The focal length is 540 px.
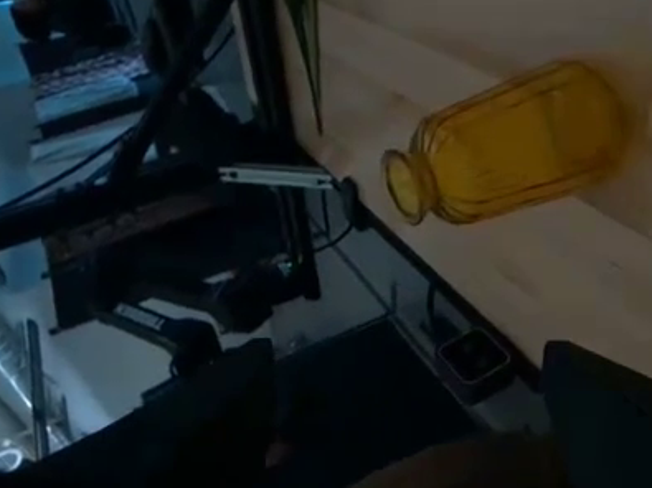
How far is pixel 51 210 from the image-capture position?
2.051 feet

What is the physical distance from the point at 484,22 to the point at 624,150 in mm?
117

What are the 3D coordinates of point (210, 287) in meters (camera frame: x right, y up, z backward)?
(-0.173, -0.067, -0.829)

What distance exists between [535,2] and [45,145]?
16.492 feet

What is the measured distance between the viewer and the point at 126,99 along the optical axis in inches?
192.04

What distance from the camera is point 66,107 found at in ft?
15.553

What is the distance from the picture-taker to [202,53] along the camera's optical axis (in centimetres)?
62.4

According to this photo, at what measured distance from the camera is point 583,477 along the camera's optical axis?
0.284 feet

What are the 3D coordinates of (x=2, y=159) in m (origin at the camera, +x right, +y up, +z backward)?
(-2.658, 0.695, -4.652)

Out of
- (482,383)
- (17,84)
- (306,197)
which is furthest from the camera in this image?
(17,84)

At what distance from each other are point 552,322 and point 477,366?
72 millimetres

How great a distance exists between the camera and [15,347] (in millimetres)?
4234

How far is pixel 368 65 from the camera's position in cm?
46.3

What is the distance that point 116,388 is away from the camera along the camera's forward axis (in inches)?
168.66

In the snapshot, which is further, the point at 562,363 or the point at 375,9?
the point at 375,9

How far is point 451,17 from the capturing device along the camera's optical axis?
1.117ft

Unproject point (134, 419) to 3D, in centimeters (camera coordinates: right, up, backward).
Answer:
(-2.5, -2.3, -7.1)

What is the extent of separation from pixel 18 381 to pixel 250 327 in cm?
417.9

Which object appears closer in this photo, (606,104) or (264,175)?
(606,104)

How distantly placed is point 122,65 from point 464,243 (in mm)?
4982

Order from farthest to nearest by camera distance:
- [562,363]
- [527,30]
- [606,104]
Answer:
[527,30], [606,104], [562,363]

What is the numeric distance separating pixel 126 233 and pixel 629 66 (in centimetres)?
356.7

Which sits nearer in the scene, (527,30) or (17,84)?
(527,30)
